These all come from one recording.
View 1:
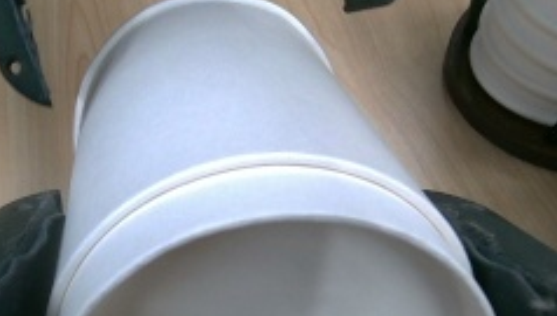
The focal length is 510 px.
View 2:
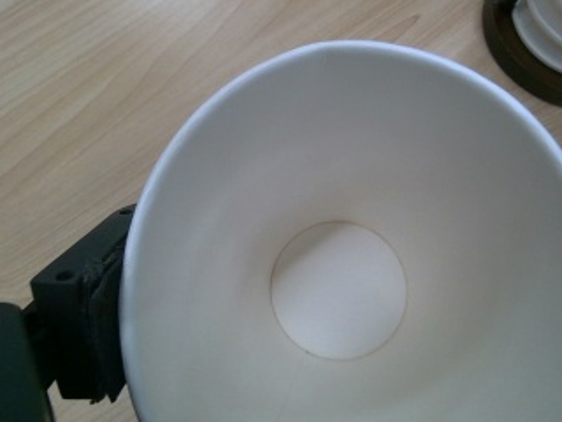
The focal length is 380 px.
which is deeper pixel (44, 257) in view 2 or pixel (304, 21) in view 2 Pixel (304, 21) in view 2
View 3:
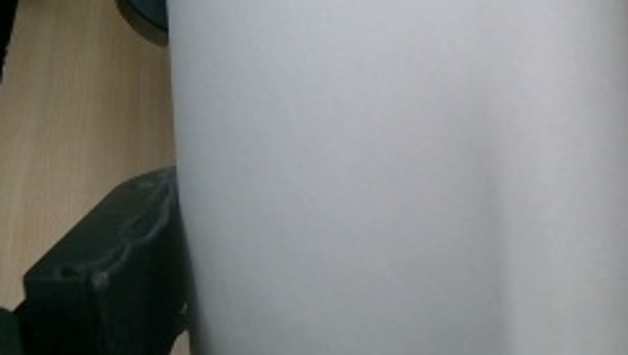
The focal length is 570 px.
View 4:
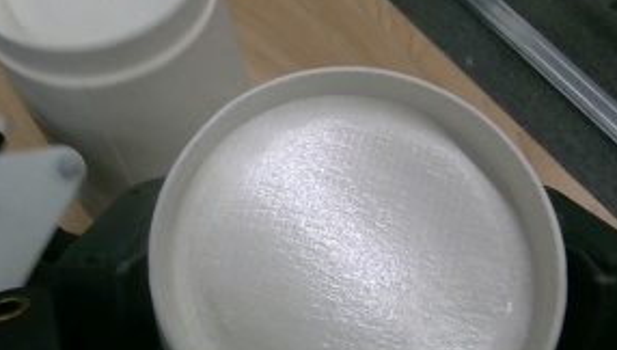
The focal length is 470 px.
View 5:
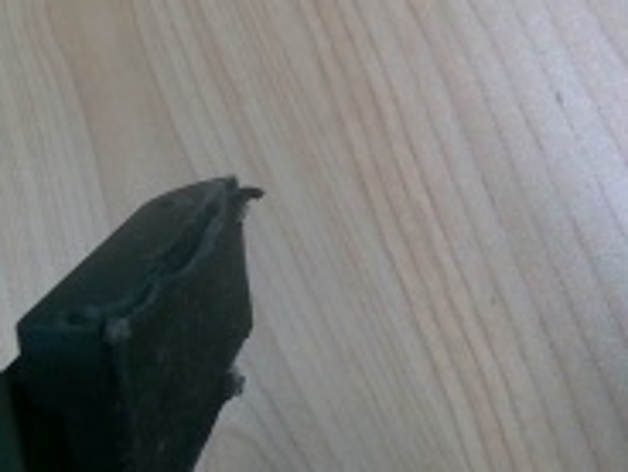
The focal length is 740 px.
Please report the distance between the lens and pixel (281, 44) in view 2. 21.8 centimeters
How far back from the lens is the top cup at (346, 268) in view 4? 7.4 centimeters
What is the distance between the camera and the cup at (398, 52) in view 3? 6.3 centimeters
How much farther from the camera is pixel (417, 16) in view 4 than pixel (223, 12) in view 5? 112.0 centimeters
